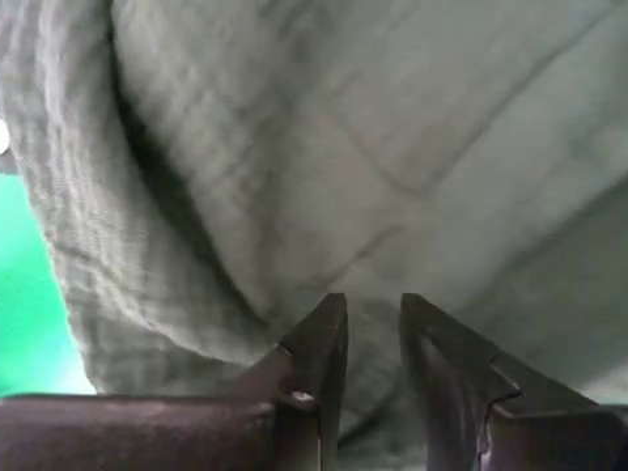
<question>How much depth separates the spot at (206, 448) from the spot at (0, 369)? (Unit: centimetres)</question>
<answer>16.8 cm</answer>
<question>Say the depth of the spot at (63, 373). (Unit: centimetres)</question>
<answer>19.3 cm</answer>
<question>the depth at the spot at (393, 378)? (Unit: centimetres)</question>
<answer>13.3 cm</answer>
